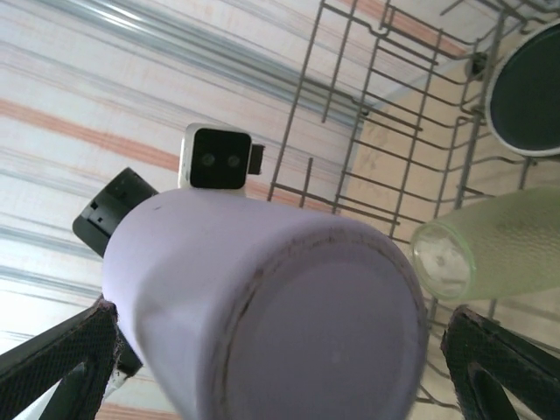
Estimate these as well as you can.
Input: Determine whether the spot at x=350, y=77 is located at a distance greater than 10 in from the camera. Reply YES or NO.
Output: YES
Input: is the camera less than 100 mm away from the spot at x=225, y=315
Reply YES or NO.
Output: YES
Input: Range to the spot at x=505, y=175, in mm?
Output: about 378 mm
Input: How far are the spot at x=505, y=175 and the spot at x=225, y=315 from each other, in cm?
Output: about 41.1 cm
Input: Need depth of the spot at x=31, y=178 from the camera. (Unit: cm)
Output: about 66.1 cm
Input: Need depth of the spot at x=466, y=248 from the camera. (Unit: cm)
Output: about 21.9 cm
